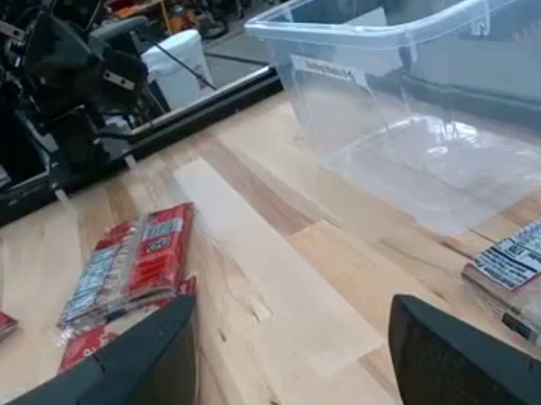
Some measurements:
Pixel (44, 227) appears at a camera distance of 24 in.
In this photo, of pixel (176, 314) and pixel (320, 255), the more distant one is pixel (320, 255).
Seen from the camera, pixel (2, 277) lies at a depth of 21 in.
Comparing pixel (160, 165) with pixel (403, 122), the object at greater depth is pixel (160, 165).
